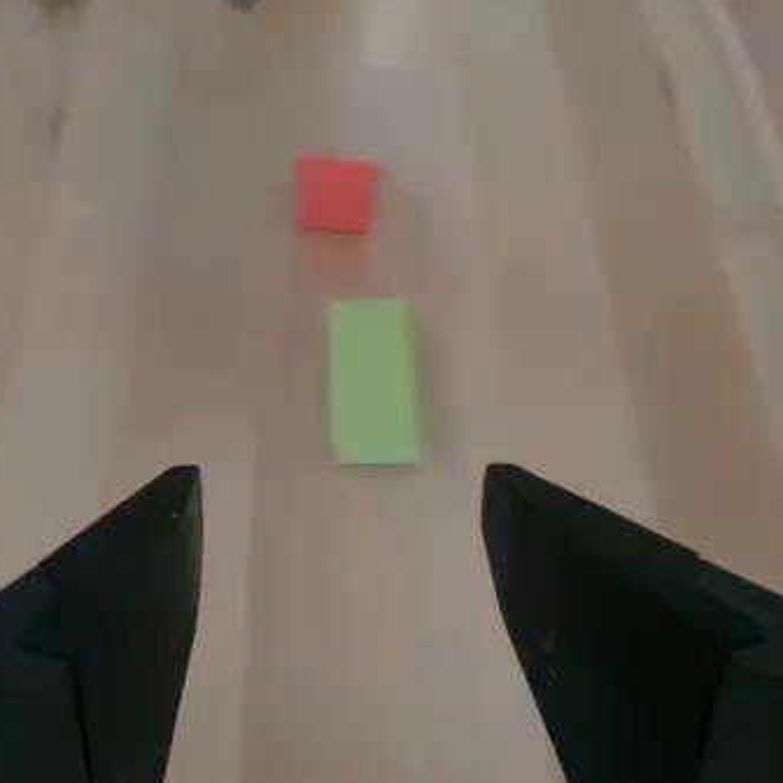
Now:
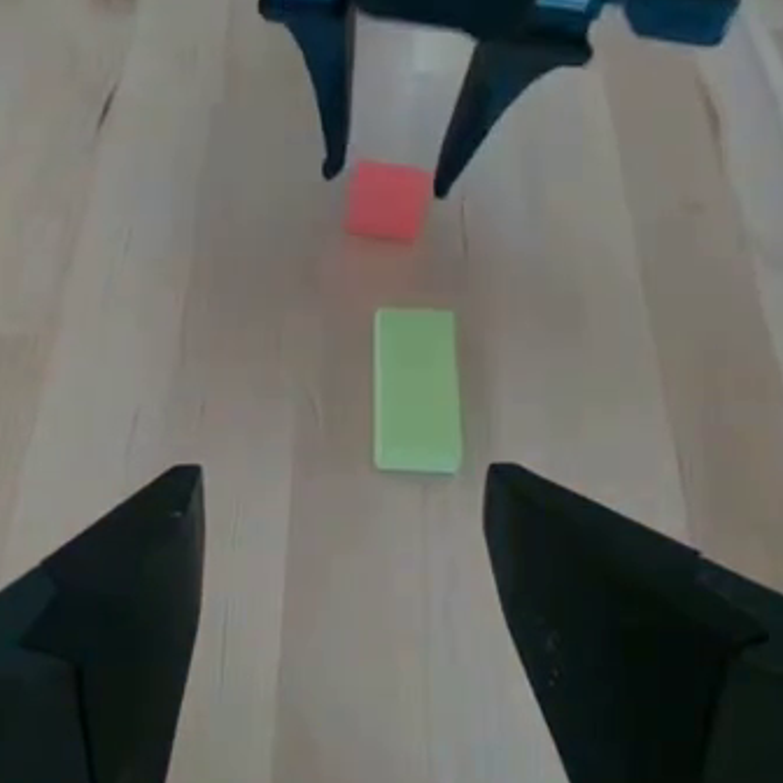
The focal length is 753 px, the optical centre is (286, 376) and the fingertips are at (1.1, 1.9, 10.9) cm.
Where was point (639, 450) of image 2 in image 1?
[601, 434]
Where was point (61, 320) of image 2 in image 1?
[18, 339]
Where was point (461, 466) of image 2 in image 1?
[421, 456]
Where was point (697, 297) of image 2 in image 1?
[657, 272]
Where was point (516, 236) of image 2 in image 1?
[468, 220]
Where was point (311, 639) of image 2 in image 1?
[280, 640]
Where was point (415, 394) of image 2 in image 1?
[372, 387]
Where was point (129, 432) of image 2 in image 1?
[86, 446]
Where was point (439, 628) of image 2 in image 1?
[409, 622]
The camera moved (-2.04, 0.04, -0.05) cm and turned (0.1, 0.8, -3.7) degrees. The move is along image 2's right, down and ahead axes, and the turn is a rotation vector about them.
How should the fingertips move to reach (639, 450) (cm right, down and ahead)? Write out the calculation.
Same point in image 1: (601, 434)
Lens distortion: small
Corrected for the turn = (601, 434) rotated by (-0.1, -0.8, 3.7) degrees = (584, 455)
Parallax in x = 584 - 639 = -55 px
Pixels from centre = 584 - 286 = 298 px
Depth = (focal length * move right - pixels from centre * move ahead) / parallax = (753 * (-2.04) - 298 * (-0.05)) / (-55) = (-1536.12 - (-14.9)) / (-55) = -1521.22 / (-55) = 27.7 cm
Right of the camera = (x - centre x) * depth / focal length = (639 - 286) * 27.7 / 753 = 13.0 cm
Down from the camera = (y - centre y) * depth / focal length = (450 - 376) * 27.7 / 753 = 2.7 cm
From the fingertips = (right, down, depth) - fingertips = (13.0, 2.7, 27.7) - (1.1, 1.9, 10.9) = (11.9, 0.8, 16.8) cm
Between the fingers? no
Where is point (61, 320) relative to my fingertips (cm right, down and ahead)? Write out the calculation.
Same point in image 1: (18, 339)
Lens distortion: small
Corrected for the turn = (18, 339) rotated by (-0.1, -0.8, 3.7) degrees = (9, 322)
Parallax in x = 9 - 61 = -52 px
Pixels from centre = 9 - 286 = -277 px
Depth = (focal length * move right - pixels from centre * move ahead) / parallax = (753 * (-2.04) - (-277) * (-0.05)) / (-52) = (-1536.12 - 13.85) / (-52) = -1549.97 / (-52) = 29.8 cm
Right of the camera = (x - centre x) * depth / focal length = (61 - 286) * 29.8 / 753 = -8.9 cm
Down from the camera = (y - centre y) * depth / focal length = (320 - 376) * 29.8 / 753 = -2.2 cm
From the fingertips = (right, down, depth) - fingertips = (-8.9, -2.2, 29.8) - (1.1, 1.9, 10.9) = (-10.0, -4.1, 18.9) cm
Between the fingers? no
